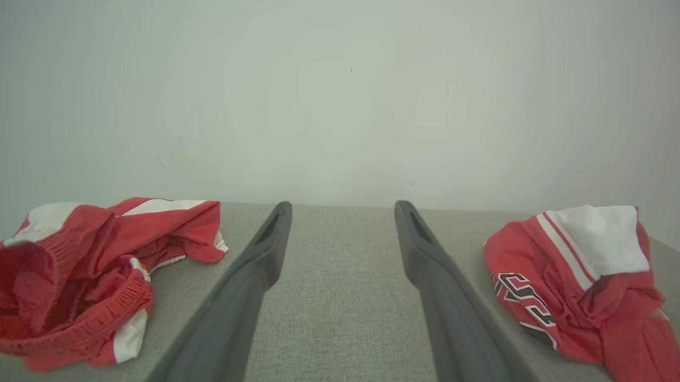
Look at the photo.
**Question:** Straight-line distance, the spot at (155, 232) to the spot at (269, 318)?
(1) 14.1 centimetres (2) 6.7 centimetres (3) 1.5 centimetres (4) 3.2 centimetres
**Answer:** (1) 14.1 centimetres

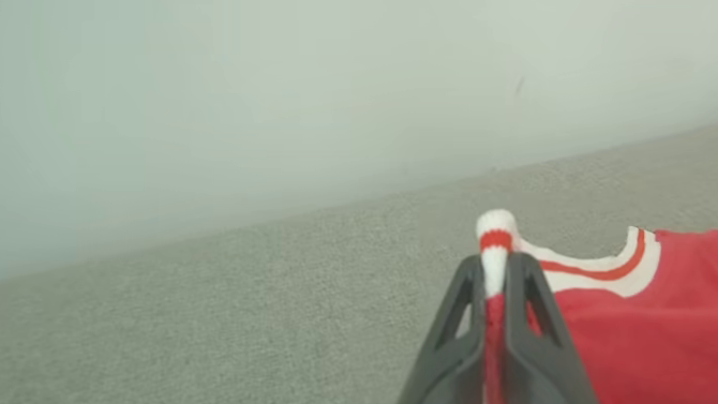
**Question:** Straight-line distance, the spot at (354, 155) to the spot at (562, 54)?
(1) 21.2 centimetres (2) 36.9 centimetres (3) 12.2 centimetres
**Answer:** (1) 21.2 centimetres

